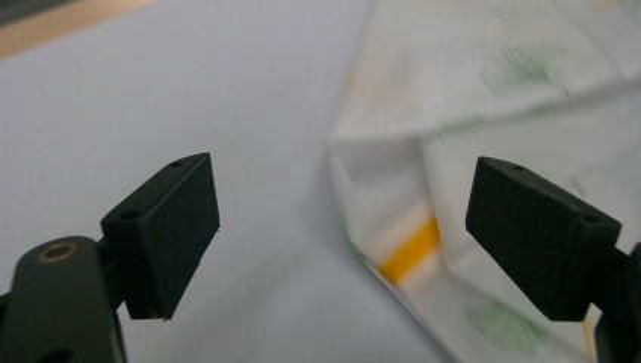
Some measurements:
What's the distance to point (198,46) from the camera position (inches)? Leave out the unit. 9.0
What's the distance to point (204,327) from the camera position (inches)? Leave out the unit. 5.8
What's the distance to point (451,276) from the camera position (inches)? Leave out the unit. 6.5
What's the distance to point (114,155) from the camera position (inches)? Leave out the unit. 7.2
What's the distance to point (154,100) from the camera position (inches)? Leave out the unit. 8.1
What's the distance to point (555,301) from the camera position (inches)? Leave out the unit. 2.9
